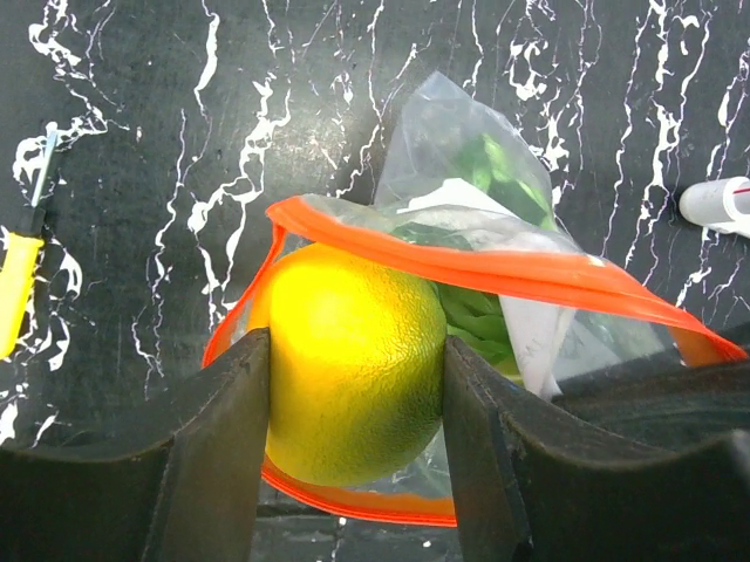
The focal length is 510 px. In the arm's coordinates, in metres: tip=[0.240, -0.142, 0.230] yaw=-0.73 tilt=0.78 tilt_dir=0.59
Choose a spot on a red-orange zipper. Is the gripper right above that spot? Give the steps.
Red-orange zipper: pixel (532, 273)
Where the gripper would land: (355, 346)
Offset right in the picture ~ 0.027 m
Offset up in the picture ~ 0.025 m
Picture right, in the arm's axes = (cos(yaw), sin(yaw)) = (cos(-0.73), sin(-0.73)) = (0.745, -0.667)
Picture up, in the arm's axes = (-sin(yaw), cos(yaw)) = (0.667, 0.745)
Move = offset right * picture right + offset up * picture up = 0.027 * (0.745, -0.667) + 0.025 * (0.667, 0.745) = (0.037, 0.001) m
Goal = tip + move = (0.240, -0.142) + (0.037, 0.001) = (0.277, -0.141) m
Length of the move = sqrt(0.037**2 + 0.001**2) = 0.037 m
Lined up (within 0.02 m)? 0.037 >= 0.02, so no
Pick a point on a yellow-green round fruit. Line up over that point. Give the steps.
Yellow-green round fruit: pixel (345, 317)
Where the gripper would land: (355, 346)
Offset right in the picture ~ -0.008 m
Offset up in the picture ~ 0.012 m
Picture right, in the arm's axes = (cos(yaw), sin(yaw)) = (cos(-0.73), sin(-0.73)) = (0.745, -0.667)
Picture up, in the arm's axes = (-sin(yaw), cos(yaw)) = (0.667, 0.745)
Move = offset right * picture right + offset up * picture up = -0.008 * (0.745, -0.667) + 0.012 * (0.667, 0.745) = (0.002, 0.014) m
Goal = tip + move = (0.240, -0.142) + (0.002, 0.014) = (0.242, -0.128) m
Length of the move = sqrt(0.002**2 + 0.014**2) = 0.014 m
Already lined up (within 0.02 m)? 0.014 < 0.02, so yes
